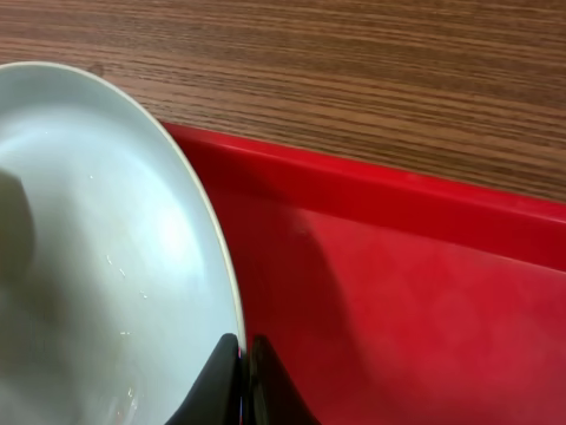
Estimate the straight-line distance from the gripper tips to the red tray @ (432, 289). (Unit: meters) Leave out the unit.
0.062
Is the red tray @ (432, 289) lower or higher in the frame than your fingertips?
higher
